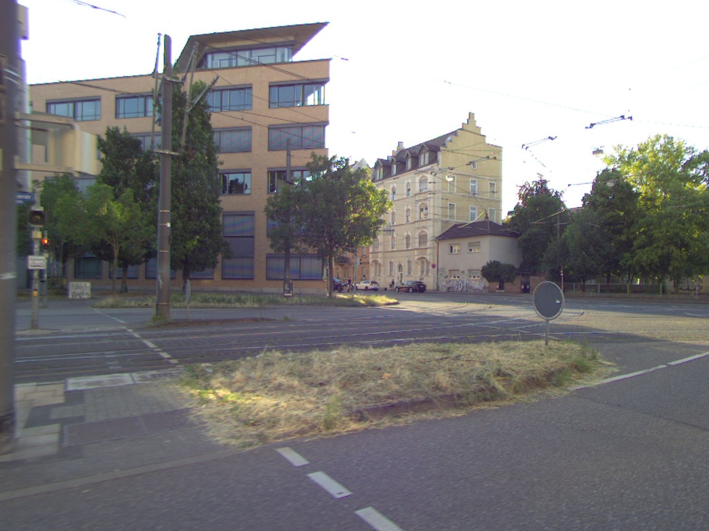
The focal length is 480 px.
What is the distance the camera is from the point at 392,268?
68.8 meters

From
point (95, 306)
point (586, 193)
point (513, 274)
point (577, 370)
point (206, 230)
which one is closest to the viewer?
point (577, 370)

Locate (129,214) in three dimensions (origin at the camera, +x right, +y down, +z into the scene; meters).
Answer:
(-11.69, -2.53, 25.30)

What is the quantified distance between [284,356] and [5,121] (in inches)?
170

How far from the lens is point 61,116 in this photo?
4283 mm

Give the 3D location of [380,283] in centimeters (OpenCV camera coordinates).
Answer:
(393, 254, 7115)

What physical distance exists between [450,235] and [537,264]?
12.0 m

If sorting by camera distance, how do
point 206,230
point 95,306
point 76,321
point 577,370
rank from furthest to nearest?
point 206,230, point 95,306, point 76,321, point 577,370

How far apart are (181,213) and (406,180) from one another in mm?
39898

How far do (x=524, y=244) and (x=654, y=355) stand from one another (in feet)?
151

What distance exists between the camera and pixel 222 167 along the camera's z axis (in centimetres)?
4174

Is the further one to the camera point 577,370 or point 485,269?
point 485,269

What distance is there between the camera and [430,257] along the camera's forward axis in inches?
2414

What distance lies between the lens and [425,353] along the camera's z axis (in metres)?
7.05

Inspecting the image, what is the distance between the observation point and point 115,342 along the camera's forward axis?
978 centimetres

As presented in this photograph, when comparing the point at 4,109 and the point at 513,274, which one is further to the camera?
the point at 513,274

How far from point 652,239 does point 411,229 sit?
3204cm

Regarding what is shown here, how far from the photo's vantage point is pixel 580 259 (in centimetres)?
4137

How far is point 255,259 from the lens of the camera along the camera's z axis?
134 feet

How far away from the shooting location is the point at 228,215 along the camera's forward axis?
41518 mm

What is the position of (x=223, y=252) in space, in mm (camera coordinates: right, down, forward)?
(-9819, -906, 36104)

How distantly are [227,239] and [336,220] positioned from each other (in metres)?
15.8

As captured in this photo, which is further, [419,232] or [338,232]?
[419,232]
